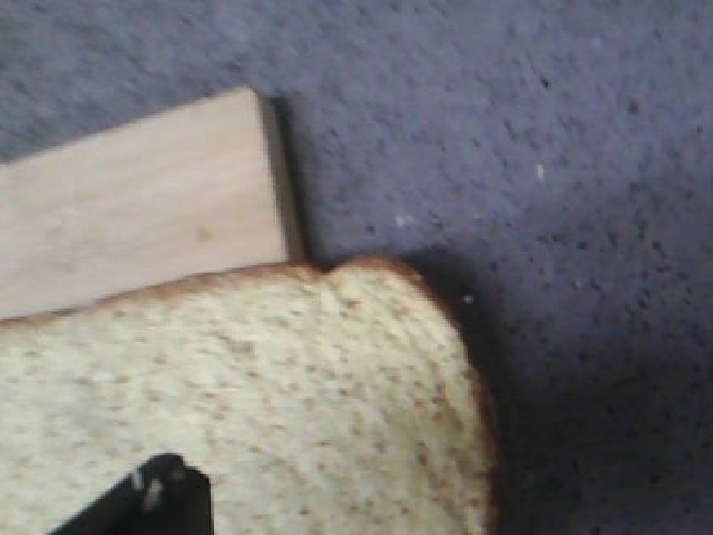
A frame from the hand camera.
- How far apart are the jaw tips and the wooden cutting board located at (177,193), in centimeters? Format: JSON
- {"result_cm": 15.5}
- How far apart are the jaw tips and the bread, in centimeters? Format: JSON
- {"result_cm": 8.9}
